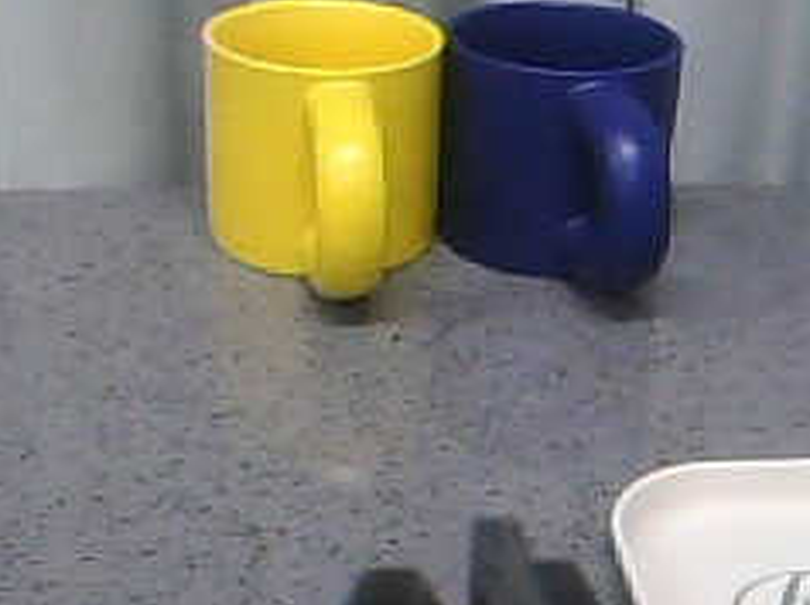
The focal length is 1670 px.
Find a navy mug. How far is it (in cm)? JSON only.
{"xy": [562, 90], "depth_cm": 58.0}
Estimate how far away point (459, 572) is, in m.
0.451
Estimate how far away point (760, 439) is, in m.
0.521
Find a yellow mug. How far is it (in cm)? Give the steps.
Location: (326, 83)
Opposite edges: (205, 143), (434, 152)
Apparent size = sqrt((434 - 205)^2 + (152 - 143)^2) = 229 px
True size ≈ 8.4 cm
Depth = focal length * true size / apparent size = 1670 * 8.4 / 229 = 61.3 cm
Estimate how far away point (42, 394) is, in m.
0.529
